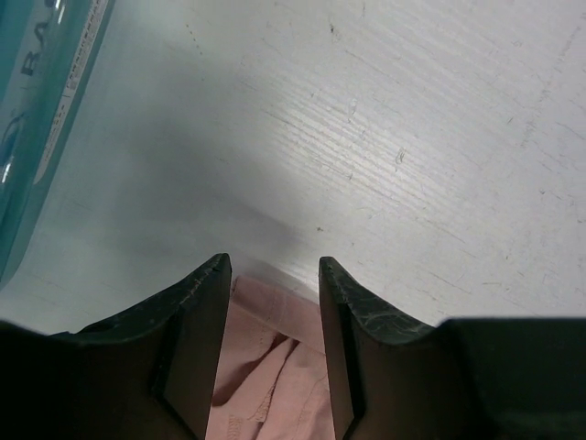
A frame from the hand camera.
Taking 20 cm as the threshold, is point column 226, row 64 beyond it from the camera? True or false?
False.

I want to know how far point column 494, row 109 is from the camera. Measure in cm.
17.0

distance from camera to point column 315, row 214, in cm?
17.6

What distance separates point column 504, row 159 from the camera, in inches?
7.0

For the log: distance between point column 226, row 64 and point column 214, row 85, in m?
0.010

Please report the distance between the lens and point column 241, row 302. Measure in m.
0.171

